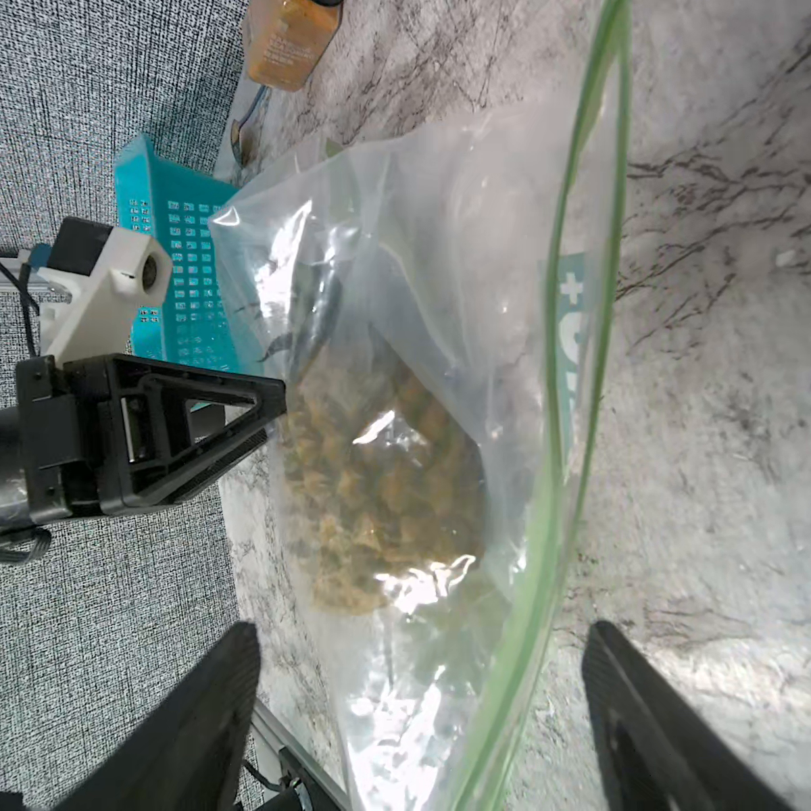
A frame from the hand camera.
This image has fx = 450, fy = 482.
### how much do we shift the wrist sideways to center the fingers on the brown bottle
It comes to 9.0 centimetres to the left.

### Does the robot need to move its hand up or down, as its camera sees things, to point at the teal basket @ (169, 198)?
Up.

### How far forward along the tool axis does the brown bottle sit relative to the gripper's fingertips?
31.0 centimetres or so.

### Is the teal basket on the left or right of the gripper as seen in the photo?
Left for the teal basket.

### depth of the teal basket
Estimated at 40.7 centimetres.

